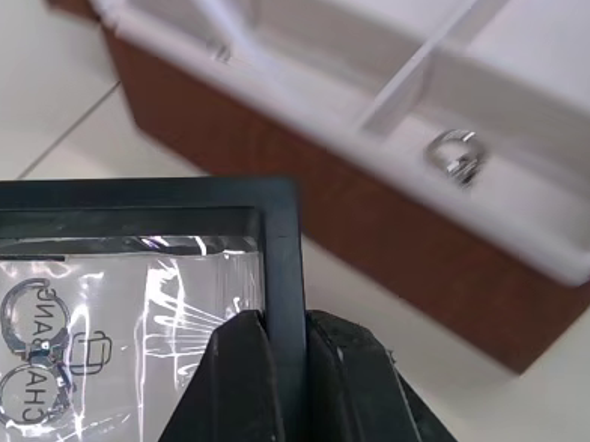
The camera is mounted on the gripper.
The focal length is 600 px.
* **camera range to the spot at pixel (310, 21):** 25.9 cm.
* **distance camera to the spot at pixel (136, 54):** 19.1 cm.
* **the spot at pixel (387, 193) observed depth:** 16.0 cm.
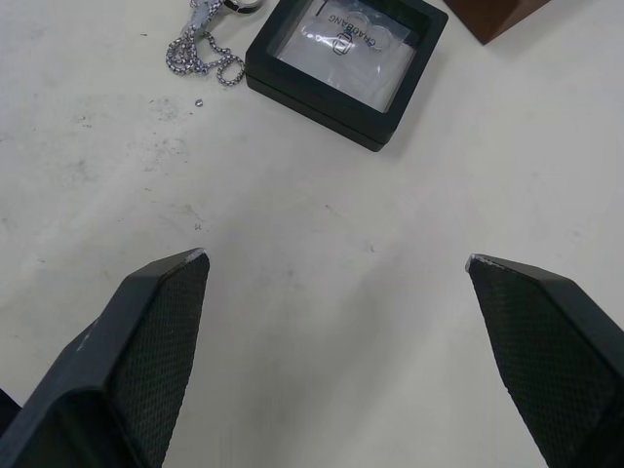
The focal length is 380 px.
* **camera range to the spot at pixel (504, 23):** 17.7 cm.
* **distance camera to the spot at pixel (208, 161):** 15.4 cm.
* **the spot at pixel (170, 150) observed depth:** 15.3 cm.
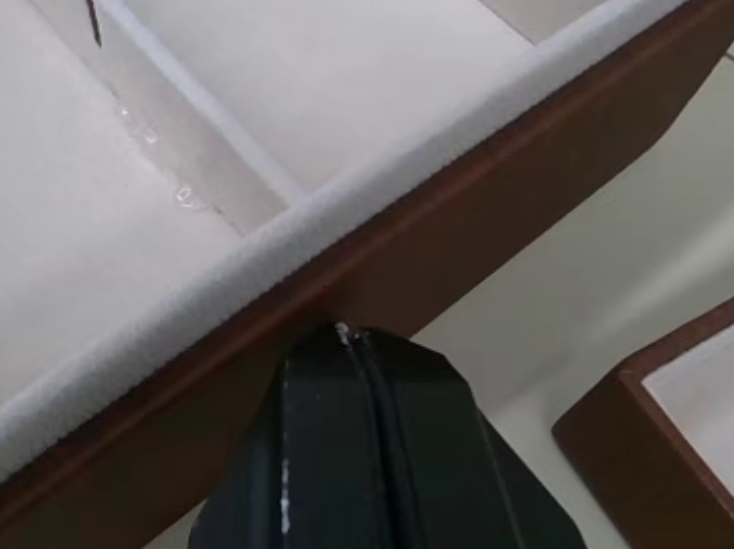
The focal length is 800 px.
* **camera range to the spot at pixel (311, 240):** 9.0 cm.
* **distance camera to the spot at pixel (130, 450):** 8.5 cm.
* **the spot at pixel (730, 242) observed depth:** 16.7 cm.
